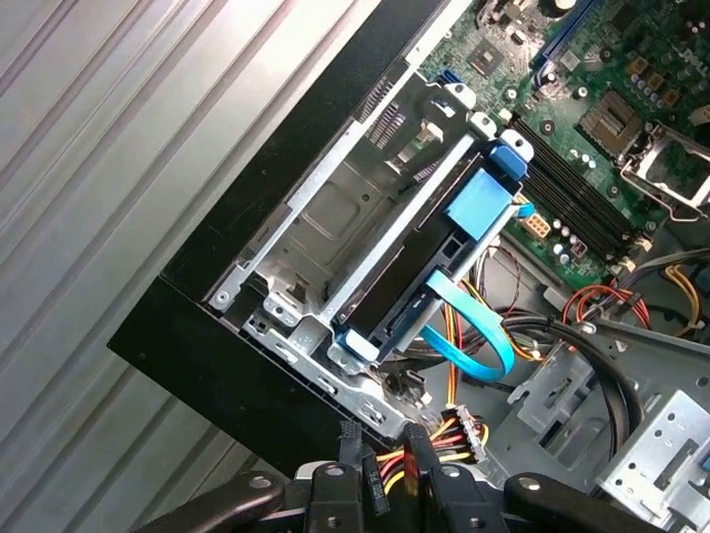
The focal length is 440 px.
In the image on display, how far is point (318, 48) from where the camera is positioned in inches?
13.34

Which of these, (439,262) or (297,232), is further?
(297,232)

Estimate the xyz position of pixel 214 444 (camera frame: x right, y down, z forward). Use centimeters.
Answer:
(-11.3, 13.9, 35.1)

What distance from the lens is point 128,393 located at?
0.342 meters

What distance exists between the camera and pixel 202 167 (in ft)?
1.101

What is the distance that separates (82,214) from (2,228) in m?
0.058

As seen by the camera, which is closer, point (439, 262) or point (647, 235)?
point (439, 262)

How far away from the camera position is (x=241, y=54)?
332mm

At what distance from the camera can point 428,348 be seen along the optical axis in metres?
0.283

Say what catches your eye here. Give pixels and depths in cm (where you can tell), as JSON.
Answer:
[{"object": "light-blue ribbon cable", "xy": [489, 323]}, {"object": "metal drive cage", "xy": [334, 222], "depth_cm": 34.3}]

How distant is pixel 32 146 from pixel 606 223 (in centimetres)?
44.1

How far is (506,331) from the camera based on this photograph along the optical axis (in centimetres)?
28.3

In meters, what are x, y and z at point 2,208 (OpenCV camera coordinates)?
(-0.262, -0.048, 0.322)

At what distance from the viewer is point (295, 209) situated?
0.178 meters

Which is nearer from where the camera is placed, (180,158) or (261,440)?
(261,440)

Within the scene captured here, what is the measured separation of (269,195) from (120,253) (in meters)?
0.220

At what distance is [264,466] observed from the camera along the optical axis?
1.170 feet

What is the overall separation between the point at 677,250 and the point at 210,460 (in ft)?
1.399
